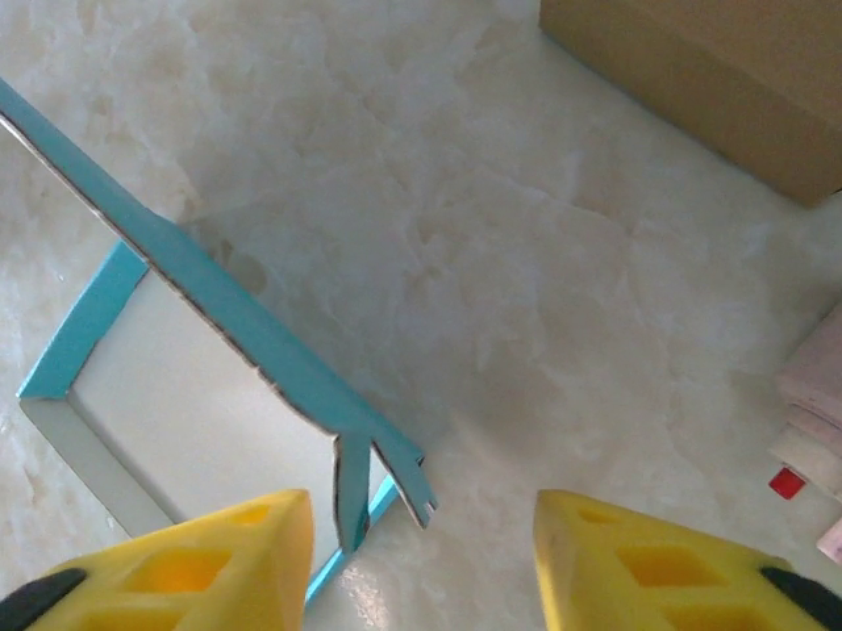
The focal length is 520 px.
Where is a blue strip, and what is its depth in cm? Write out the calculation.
Location: (98, 308)
Opposite edges: (66, 316), (100, 339)
Span in pixels = sqrt((100 - 66)**2 + (339 - 316)**2) = 41 px
Physical span ~ 2.5 cm
Depth = focal length * physical span / span in pixels = 520 * 2.5 / 41 = 31.7 cm
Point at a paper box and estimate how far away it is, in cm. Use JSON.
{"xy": [182, 401], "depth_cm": 29.6}
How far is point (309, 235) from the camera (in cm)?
28.0
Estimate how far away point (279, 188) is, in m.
0.287
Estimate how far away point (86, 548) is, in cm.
30.8
